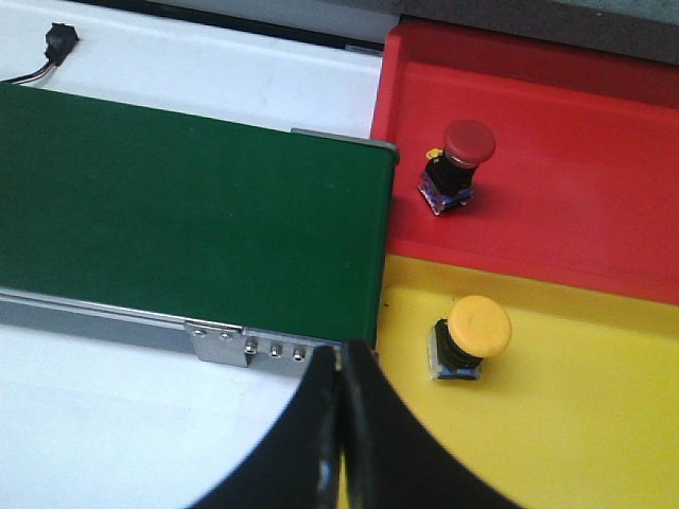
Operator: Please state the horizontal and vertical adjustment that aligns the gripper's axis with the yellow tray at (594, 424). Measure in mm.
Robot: 170 mm right, 170 mm down.
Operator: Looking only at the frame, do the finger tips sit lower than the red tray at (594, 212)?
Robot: Yes.
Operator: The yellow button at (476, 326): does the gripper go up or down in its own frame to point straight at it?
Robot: Down.
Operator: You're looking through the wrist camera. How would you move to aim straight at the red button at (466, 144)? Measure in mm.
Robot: 87 mm right, 6 mm up.
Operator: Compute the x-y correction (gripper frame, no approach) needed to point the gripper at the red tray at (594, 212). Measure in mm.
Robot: 213 mm right, 61 mm down.
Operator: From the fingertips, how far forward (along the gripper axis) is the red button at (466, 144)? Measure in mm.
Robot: 273 mm.
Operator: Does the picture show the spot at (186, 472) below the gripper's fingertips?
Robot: Yes.
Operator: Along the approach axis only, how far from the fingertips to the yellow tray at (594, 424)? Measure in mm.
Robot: 194 mm.
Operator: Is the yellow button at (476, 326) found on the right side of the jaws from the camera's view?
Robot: Yes.
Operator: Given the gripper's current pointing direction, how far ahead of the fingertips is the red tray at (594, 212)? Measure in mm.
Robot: 328 mm.
